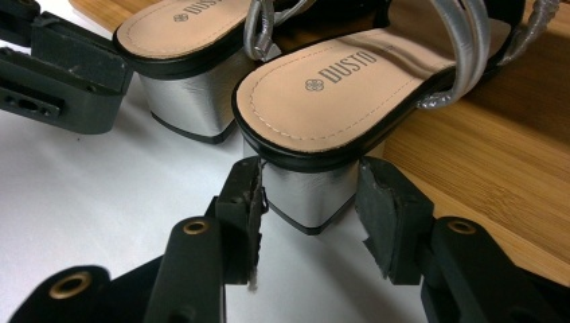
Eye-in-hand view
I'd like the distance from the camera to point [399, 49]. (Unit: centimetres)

Approximately 10.4 cm

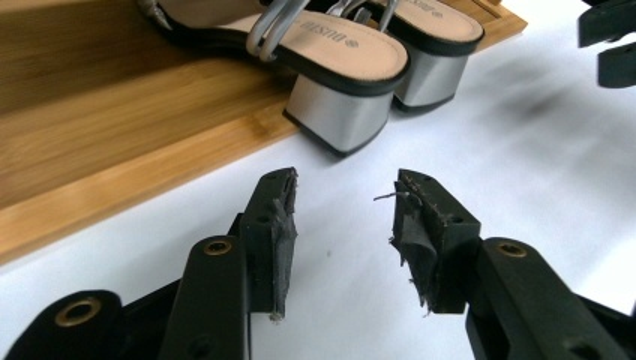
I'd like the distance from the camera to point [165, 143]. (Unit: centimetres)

Approximately 17.9 cm

